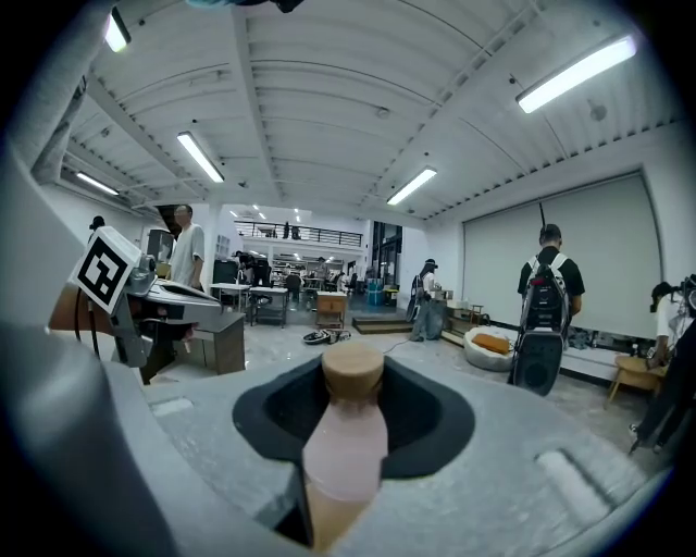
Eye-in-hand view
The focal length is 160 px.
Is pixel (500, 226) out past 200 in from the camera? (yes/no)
No
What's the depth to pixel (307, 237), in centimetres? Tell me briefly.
Pixel (307, 237) appears at a camera distance of 665.6 cm.
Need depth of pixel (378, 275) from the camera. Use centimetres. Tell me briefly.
From the lens, pixel (378, 275) is about 699.1 cm away.
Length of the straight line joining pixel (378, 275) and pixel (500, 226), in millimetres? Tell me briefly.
From pixel (378, 275) to pixel (500, 226) it is 4910 mm.
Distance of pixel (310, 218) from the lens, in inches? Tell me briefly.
The estimated depth of pixel (310, 218) from the camera is 262.9 in.
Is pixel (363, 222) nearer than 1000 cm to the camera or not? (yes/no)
Yes
